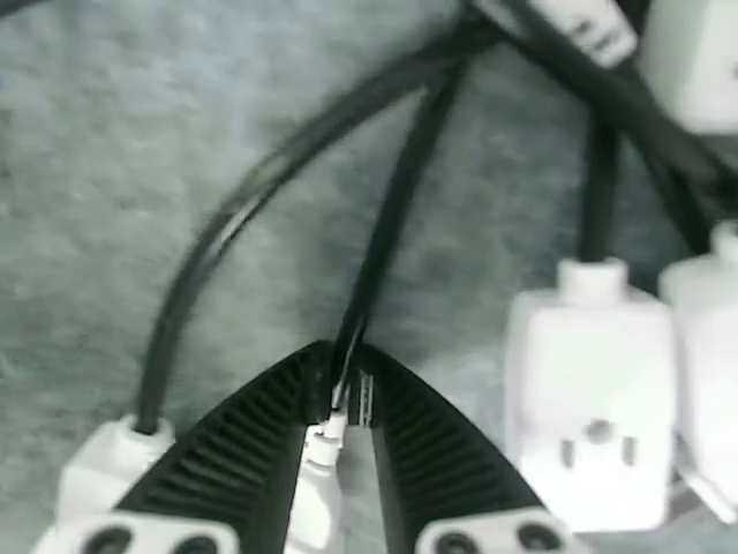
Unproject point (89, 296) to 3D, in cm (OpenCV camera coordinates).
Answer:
(-6.3, 0.4, 11.4)

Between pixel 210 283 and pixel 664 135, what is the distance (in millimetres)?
91

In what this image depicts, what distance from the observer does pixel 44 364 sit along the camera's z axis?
122 millimetres

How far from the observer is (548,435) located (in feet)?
0.34

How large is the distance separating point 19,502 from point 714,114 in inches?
7.22

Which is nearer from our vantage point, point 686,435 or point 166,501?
point 166,501

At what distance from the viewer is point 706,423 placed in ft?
0.34

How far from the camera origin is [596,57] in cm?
8.2

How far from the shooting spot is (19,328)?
0.12m

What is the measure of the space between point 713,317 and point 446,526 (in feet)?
0.19

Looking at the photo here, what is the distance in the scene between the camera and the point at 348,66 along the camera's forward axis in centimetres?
9.3

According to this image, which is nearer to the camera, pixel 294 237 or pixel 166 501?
pixel 166 501

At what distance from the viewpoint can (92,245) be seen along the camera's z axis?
109mm

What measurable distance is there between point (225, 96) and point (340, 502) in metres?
0.10

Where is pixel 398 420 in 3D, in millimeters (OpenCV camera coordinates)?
(4, 28, 101)

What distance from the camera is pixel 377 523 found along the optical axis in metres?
0.14

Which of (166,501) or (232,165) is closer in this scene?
(166,501)

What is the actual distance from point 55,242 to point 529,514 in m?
0.10

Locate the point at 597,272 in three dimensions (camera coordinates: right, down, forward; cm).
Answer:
(4.1, -0.1, 9.8)

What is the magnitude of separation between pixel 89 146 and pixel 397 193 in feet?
0.20

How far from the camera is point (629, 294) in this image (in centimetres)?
10.1
